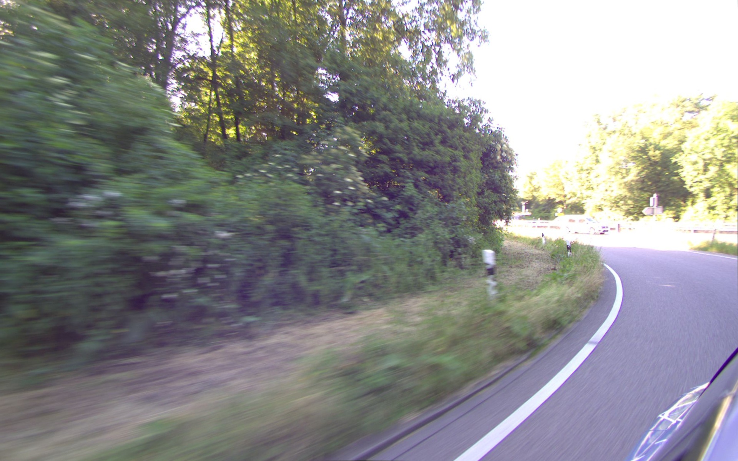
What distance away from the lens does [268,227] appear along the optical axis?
23.7ft

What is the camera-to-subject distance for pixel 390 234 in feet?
35.9

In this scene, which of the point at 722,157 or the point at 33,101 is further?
the point at 722,157

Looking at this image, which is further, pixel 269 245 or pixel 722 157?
pixel 722 157

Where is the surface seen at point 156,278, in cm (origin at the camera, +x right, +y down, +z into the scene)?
(-286, 69, 526)

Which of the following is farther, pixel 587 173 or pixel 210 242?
pixel 587 173

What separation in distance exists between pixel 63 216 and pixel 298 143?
8372 millimetres

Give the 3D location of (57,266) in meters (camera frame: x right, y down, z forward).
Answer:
(-3.60, 0.46, 4.49)

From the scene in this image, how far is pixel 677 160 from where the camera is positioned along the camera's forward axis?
63.4 m

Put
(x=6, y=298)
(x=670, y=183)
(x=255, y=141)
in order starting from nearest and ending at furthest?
(x=6, y=298)
(x=255, y=141)
(x=670, y=183)

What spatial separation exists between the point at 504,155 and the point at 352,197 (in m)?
10.6

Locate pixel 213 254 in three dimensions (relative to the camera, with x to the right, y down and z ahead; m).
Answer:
(-2.39, 0.43, 6.05)

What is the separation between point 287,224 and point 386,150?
6073 mm

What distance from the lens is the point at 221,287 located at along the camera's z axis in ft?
20.0

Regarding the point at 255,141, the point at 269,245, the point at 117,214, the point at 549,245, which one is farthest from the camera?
the point at 549,245

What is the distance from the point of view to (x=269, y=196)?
297 inches

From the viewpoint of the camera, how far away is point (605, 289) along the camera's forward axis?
9410 millimetres

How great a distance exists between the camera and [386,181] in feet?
42.5

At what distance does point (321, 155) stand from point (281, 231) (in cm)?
350

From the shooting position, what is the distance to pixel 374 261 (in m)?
8.60

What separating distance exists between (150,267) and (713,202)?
6828cm

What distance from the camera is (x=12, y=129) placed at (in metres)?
4.82

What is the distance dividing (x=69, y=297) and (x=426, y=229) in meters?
8.28
